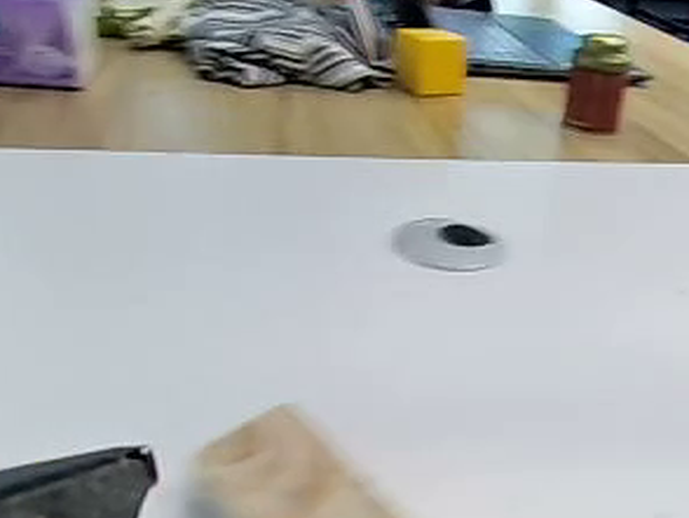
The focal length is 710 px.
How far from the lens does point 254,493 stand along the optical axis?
19.1cm

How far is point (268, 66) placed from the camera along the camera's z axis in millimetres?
680

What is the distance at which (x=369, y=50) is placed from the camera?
702 mm

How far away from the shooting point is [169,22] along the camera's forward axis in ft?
2.41

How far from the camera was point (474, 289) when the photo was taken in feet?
1.09

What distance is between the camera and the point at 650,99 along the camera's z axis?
0.71 meters

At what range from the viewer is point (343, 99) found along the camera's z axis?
25.02 inches

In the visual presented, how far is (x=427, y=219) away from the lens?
39.7cm

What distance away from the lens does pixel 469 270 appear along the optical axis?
0.35m
